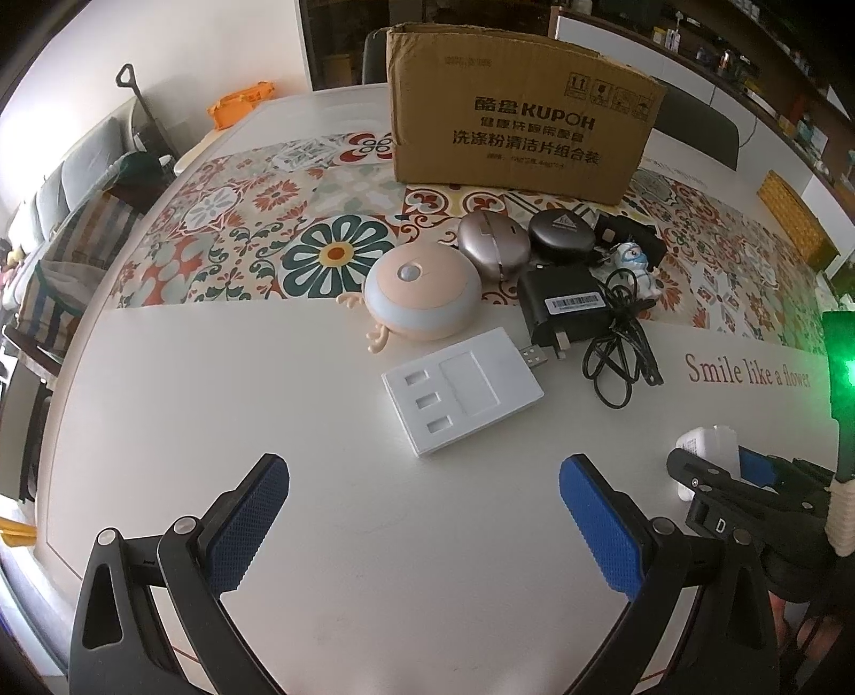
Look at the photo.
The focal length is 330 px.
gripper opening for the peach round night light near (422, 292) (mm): 67
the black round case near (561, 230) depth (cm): 21.2
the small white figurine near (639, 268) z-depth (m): 0.208
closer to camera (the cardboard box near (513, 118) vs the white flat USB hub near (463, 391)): white flat USB hub
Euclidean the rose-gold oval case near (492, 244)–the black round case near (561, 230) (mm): 60
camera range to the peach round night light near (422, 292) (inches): 7.0
